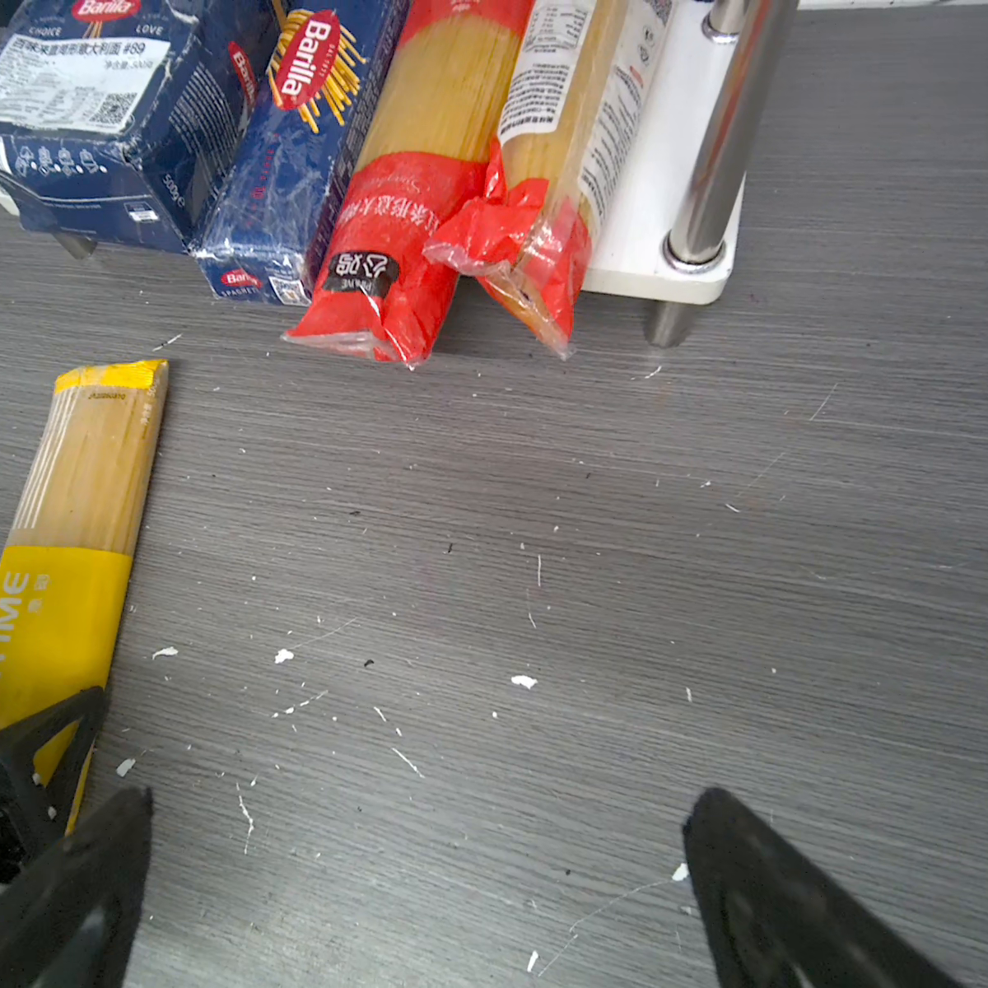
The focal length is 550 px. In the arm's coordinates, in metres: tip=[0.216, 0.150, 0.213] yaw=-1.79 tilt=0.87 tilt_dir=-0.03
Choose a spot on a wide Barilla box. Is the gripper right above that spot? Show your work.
Wide Barilla box: pixel (104, 111)
Spot straight below the gripper: (508, 761)
Error right in the image ≈ -0.186 m
Error up in the image ≈ 0.306 m
Image right, in the arm's axes = (cos(yaw), sin(yaw)) = (cos(-1.79), sin(-1.79)) = (-0.217, -0.976)
Image up, in the arm's axes = (-sin(yaw), cos(yaw)) = (0.976, -0.217)
Move = error right × image right + error up × image up = -0.186 × (-0.217, -0.976) + 0.306 × (0.976, -0.217) = (0.339, 0.115) m
New position = tip + move = (0.216, 0.150) + (0.339, 0.115) = (0.555, 0.265) m
Distance to move = √(0.339² + 0.115²) = 0.358 m
Lined up (within 0.02 m)? 0.358 ≥ 0.02, so no
